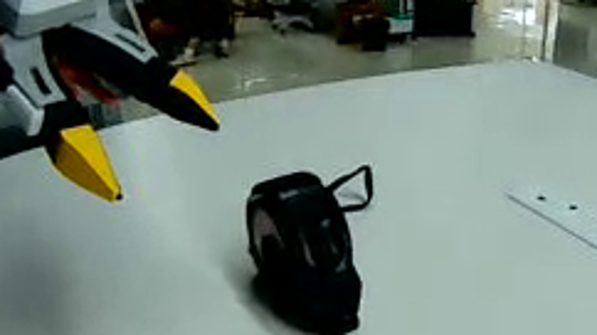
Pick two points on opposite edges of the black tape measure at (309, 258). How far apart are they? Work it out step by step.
Physical size: about 10.1 cm
Edges: (309, 173), (309, 331)
Size in the image = 331 - 173 = 158 px
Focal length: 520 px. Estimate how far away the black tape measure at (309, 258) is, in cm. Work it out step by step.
Distance = focal length * physical size / size in the image = 520 * 10.1 / 158 = 33.2 cm
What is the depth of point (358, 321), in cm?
33.8
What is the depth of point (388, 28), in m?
4.441
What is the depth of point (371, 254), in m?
0.412
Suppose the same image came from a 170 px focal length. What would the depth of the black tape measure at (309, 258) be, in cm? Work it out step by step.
Distance = focal length * physical size / size in the image = 170 * 10.1 / 158 = 10.9 cm
